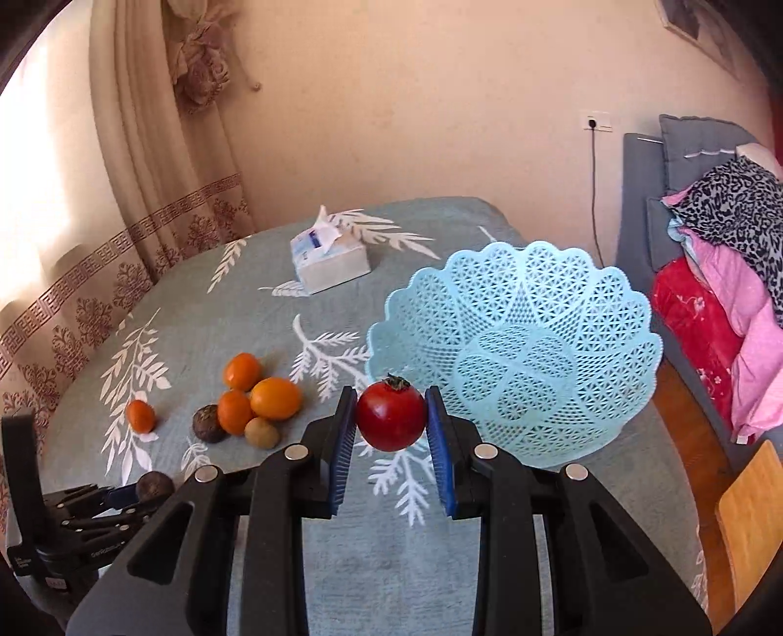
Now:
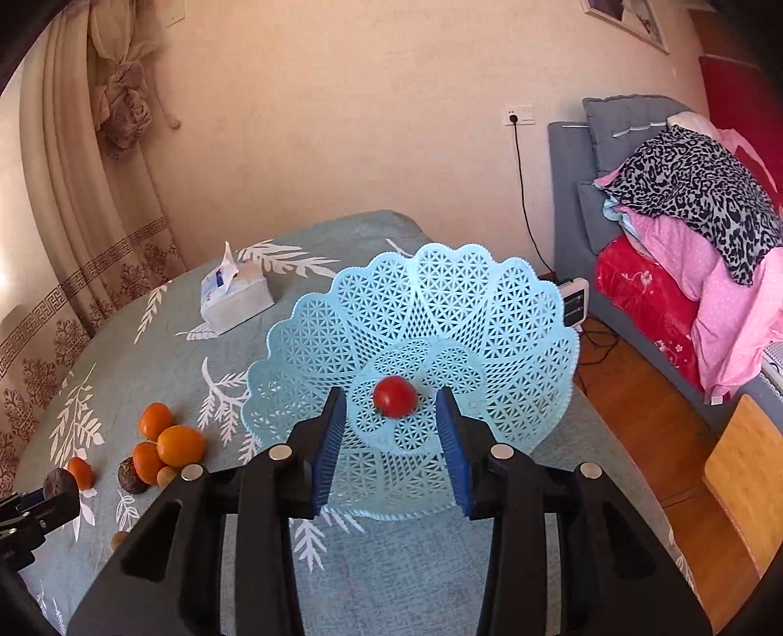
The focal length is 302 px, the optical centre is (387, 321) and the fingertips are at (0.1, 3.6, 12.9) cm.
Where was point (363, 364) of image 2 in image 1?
[468, 340]
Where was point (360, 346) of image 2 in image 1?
[466, 323]
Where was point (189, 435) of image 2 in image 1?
[288, 388]
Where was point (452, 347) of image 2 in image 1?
[550, 336]
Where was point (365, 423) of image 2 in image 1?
[470, 392]
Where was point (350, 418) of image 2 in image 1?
[455, 388]
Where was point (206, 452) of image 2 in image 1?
[302, 406]
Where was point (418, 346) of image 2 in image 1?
[519, 331]
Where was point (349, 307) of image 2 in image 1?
[460, 286]
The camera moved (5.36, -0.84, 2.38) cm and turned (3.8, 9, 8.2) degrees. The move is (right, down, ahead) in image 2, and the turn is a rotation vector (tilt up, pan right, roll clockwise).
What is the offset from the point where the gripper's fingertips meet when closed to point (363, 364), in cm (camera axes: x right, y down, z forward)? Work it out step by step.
In image 1: (468, 340)
Lens distortion: small
Corrected for the turn = (468, 340) rotated by (-3.8, -9, -8.2) degrees = (422, 351)
Shift in x = 422 - 363 = 59 px
Pixels from centre = 422 - 387 = 35 px
Depth = (focal length * move right - pixels from centre * move ahead) / shift = (302 * 5.36 - 35 * 2.38) / 59 = (1618.72 - 83.3) / 59 = 1535.42 / 59 = 26.0 cm
Right of the camera = (x - centre x) * depth / focal length = (363 - 387) * 26.0 / 302 = -2.1 cm
Down from the camera = (y - centre y) * depth / focal length = (364 - 321) * 26.0 / 302 = 3.7 cm
From the fingertips = (right, down, depth) - fingertips = (-2.1, 3.7, 26.0) - (0.1, 3.6, 12.9) = (-2.2, 0.1, 13.1) cm
Is that point where the fingertips would close? no
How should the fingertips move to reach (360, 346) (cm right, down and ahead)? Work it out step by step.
In image 1: (466, 323)
Lens distortion: small
Corrected for the turn = (466, 323) rotated by (-3.8, -9, -8.2) degrees = (418, 335)
Shift in x = 418 - 360 = 58 px
Pixels from centre = 418 - 387 = 31 px
Depth = (focal length * move right - pixels from centre * move ahead) / shift = (302 * 5.36 - 31 * 2.38) / 58 = (1618.72 - 73.78) / 58 = 1544.94 / 58 = 26.6 cm
Right of the camera = (x - centre x) * depth / focal length = (360 - 387) * 26.6 / 302 = -2.4 cm
Down from the camera = (y - centre y) * depth / focal length = (346 - 321) * 26.6 / 302 = 2.2 cm
From the fingertips = (right, down, depth) - fingertips = (-2.4, 2.2, 26.6) - (0.1, 3.6, 12.9) = (-2.5, -1.4, 13.7) cm
Is that point where the fingertips would close? no
